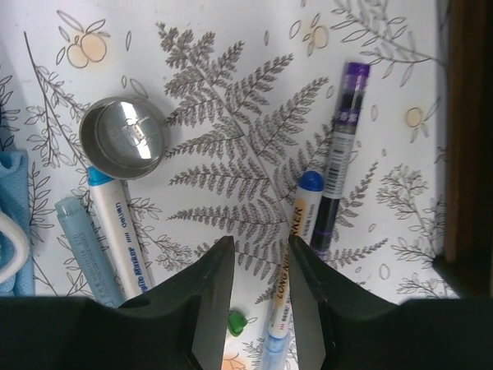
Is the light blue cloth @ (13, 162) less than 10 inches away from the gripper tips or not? yes
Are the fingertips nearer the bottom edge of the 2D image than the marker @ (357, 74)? Yes.
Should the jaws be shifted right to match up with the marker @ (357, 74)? yes
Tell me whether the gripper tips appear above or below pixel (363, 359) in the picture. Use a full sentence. In the picture, the gripper tips are above pixel (363, 359).
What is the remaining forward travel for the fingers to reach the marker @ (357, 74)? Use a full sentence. The approach depth from the fingertips to the marker @ (357, 74) is about 1.7 inches.
